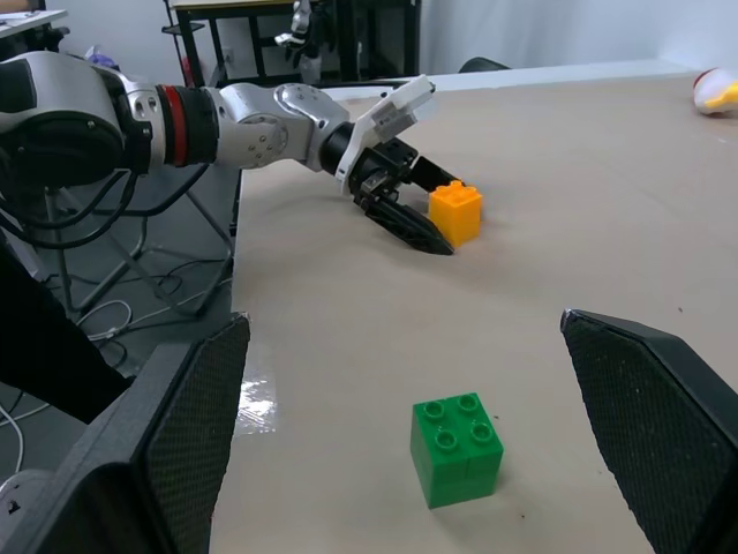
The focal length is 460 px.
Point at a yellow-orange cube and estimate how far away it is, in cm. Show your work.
Position in the image: (454, 210)
Edge pixels: (456, 181), (456, 246)
Span in the image = 246 - 181 = 65 px
Real span: about 5.2 cm
Depth = focal length * real span / span in the image = 460 * 5.2 / 65 = 36.8 cm
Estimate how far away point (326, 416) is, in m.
0.24
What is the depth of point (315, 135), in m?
0.40
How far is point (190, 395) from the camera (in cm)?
6.9
